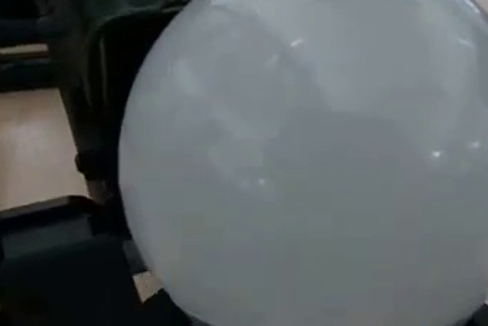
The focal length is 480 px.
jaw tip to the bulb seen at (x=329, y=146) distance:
63 mm
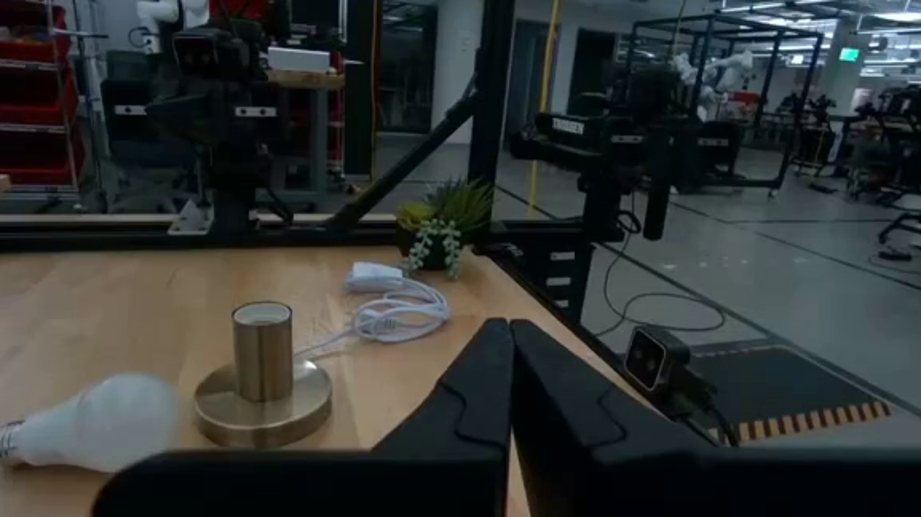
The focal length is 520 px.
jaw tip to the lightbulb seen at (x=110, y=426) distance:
306 mm
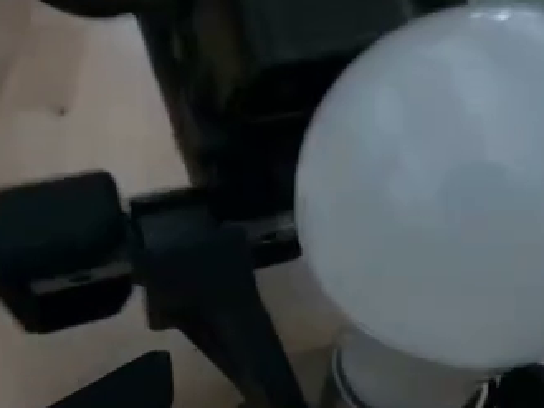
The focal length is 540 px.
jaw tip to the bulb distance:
51 mm
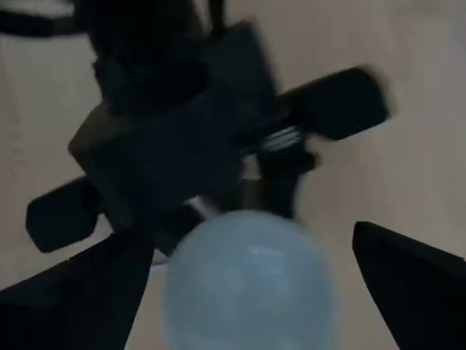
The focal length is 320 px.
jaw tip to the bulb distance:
25 mm
